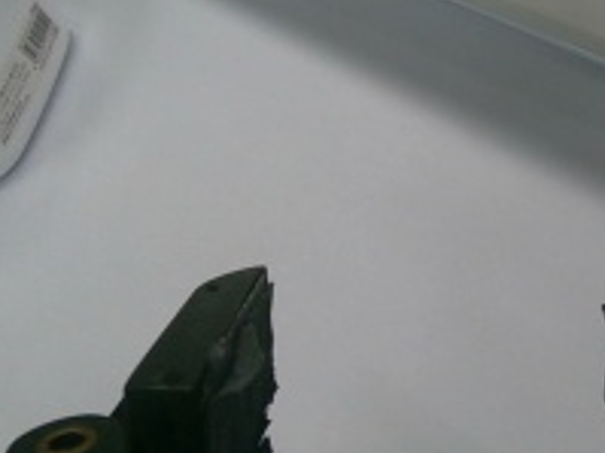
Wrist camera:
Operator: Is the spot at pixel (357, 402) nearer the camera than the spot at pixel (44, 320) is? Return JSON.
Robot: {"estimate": true}
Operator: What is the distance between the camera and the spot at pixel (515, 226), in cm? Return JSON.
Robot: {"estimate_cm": 22.3}
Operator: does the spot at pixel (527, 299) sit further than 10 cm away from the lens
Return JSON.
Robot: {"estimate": true}
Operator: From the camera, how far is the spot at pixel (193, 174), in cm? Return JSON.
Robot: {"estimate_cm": 28.9}
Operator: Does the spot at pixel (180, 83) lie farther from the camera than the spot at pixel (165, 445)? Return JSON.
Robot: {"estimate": true}
